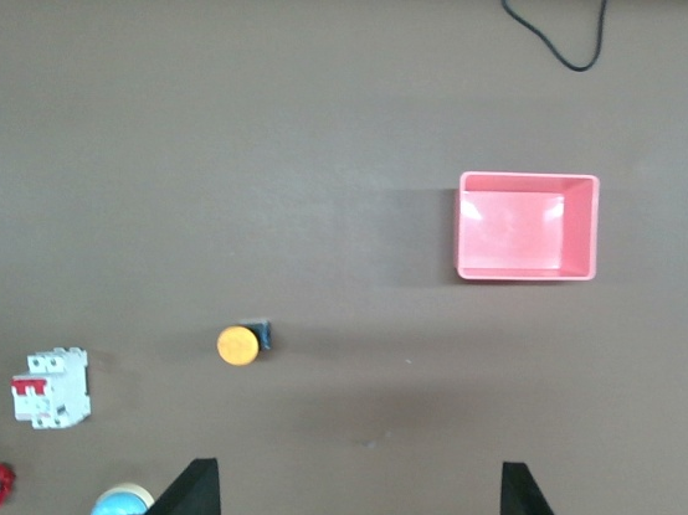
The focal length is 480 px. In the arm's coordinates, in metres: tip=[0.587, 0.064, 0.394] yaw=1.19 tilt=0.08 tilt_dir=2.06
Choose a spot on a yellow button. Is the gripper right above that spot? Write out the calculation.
Yellow button: pixel (237, 344)
Going straight down, the gripper lands at: (366, 333)
Gap right in the image: about -0.126 m
Gap up in the image: about 0.001 m
Image right, in the arm's axes = (cos(yaw), sin(yaw)) = (cos(1.19), sin(1.19)) = (0.372, 0.928)
Image up, in the arm's axes = (-sin(yaw), cos(yaw)) = (-0.928, 0.372)
Move = gap right * image right + gap up * image up = -0.126 * (0.372, 0.928) + 0.001 * (-0.928, 0.372) = (-0.048, -0.117) m
New position = tip + move = (0.587, 0.064) + (-0.048, -0.117) = (0.539, -0.053) m
Distance to move = sqrt((-0.048)^2 + (-0.117)^2) = 0.126 m
Lined up (within 0.02 m)? 0.126 >= 0.02, so no
